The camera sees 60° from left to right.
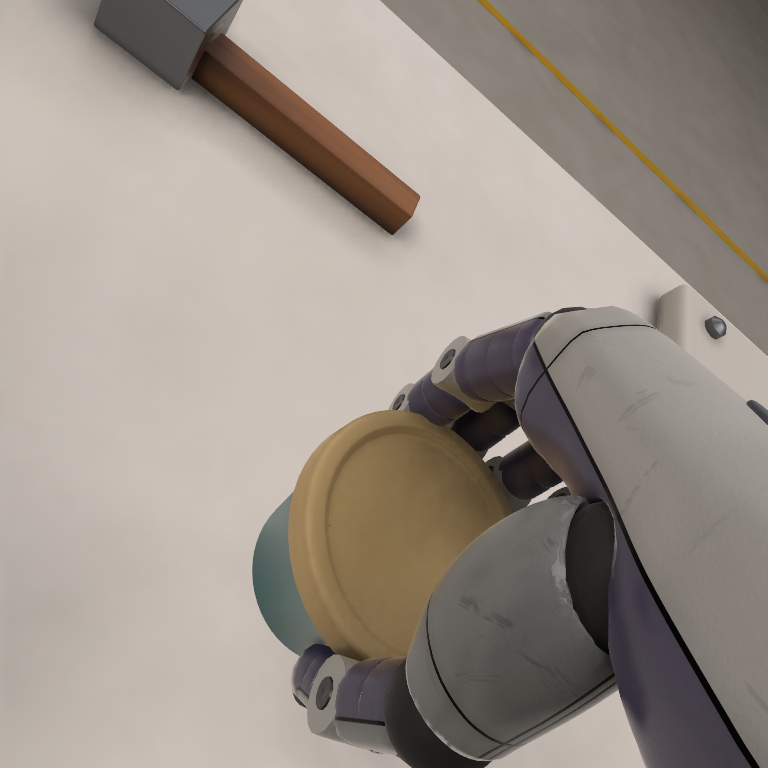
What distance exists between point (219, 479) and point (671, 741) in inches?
11.61

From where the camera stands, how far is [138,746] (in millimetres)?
279

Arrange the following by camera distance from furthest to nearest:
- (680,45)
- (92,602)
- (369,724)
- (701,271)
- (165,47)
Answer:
(680,45) → (701,271) → (165,47) → (92,602) → (369,724)

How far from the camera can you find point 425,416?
192 millimetres

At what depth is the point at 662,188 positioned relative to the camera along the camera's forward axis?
2946mm

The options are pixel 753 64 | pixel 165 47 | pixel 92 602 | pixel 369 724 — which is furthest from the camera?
pixel 753 64

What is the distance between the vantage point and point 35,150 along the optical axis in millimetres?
357

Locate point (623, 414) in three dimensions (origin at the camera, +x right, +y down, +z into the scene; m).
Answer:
(0.036, 0.005, 0.102)

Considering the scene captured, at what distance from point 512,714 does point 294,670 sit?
0.083m

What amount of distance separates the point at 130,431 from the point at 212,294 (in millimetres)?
98

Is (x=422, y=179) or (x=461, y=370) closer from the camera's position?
(x=461, y=370)

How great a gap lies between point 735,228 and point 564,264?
3130 mm

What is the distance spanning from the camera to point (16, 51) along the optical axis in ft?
1.226

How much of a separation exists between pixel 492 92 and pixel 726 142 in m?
1.972

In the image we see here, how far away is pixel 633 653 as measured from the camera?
0.080 meters

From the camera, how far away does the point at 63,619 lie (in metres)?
0.281

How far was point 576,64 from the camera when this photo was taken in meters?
2.934

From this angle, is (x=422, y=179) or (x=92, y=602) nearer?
(x=92, y=602)

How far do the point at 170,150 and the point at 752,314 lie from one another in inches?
122.81

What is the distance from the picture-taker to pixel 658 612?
7.7 cm

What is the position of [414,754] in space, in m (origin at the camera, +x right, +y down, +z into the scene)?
(0.005, 0.063, 0.114)

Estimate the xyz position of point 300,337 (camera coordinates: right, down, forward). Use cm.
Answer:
(-5.1, -2.8, 40.9)

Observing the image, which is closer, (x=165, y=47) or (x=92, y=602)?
(x=92, y=602)
